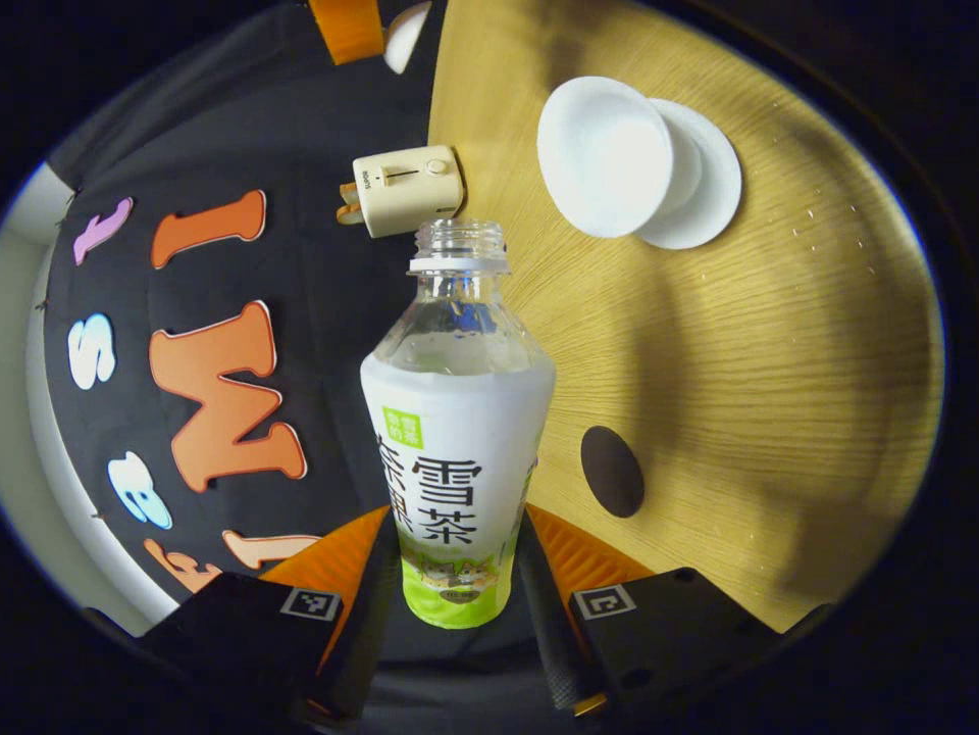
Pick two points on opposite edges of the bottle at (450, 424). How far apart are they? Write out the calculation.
Real span ≈ 4.9 cm
Endpoints: (377, 439), (548, 405)
Span in pixels = √((548 - 377)² + (439 - 405)²) = 174 px
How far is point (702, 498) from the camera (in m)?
0.146
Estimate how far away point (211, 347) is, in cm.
49.0
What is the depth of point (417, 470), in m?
0.088
